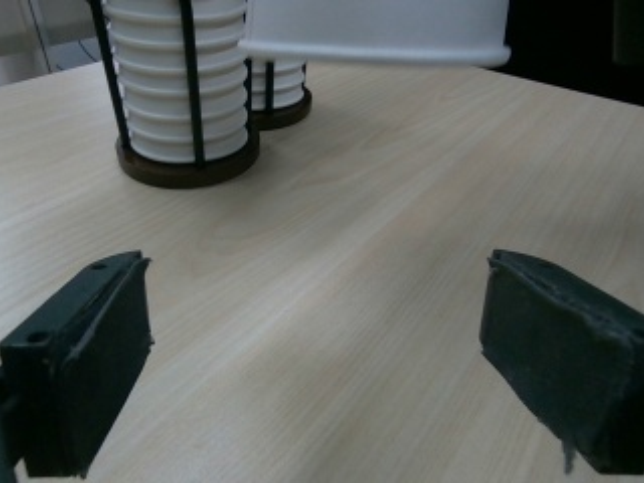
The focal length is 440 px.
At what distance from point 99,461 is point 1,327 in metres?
0.087

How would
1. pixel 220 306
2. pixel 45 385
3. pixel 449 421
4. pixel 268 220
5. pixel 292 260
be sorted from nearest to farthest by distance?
1. pixel 45 385
2. pixel 449 421
3. pixel 220 306
4. pixel 292 260
5. pixel 268 220

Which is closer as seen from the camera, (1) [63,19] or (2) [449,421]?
(2) [449,421]

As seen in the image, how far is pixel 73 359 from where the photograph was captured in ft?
0.205

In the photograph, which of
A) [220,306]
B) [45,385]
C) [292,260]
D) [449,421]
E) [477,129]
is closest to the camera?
[45,385]

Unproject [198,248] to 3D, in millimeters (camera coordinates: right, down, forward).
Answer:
(-70, 4, 240)

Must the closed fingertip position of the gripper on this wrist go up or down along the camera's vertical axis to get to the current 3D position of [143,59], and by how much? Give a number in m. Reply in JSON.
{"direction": "up", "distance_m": 0.111}

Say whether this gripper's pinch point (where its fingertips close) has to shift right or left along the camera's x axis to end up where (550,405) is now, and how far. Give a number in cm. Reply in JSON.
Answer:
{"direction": "right", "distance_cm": 4.2}

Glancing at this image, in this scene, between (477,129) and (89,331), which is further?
(477,129)

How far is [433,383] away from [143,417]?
0.120 metres

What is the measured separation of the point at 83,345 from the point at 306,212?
0.699 ft

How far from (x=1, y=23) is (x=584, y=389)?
1435 mm

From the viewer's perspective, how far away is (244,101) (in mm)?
289

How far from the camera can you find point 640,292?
244 millimetres

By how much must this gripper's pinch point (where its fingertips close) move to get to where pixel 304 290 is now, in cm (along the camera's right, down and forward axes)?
(-0.8, 1.8, 11.0)

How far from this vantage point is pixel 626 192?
0.319 metres

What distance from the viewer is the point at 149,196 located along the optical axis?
272mm

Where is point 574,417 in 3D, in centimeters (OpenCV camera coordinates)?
(4.1, 2.9, 7.6)

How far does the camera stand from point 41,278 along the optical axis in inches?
8.36

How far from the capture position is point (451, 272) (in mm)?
243

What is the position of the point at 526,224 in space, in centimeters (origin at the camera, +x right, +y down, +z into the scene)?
(12.5, -1.1, 28.2)

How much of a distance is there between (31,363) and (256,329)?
5.78 inches

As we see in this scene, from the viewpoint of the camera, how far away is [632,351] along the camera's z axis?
0.066 m

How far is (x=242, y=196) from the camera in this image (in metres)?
0.281

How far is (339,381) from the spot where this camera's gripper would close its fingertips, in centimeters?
8.9

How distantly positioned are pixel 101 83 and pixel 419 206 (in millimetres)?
324
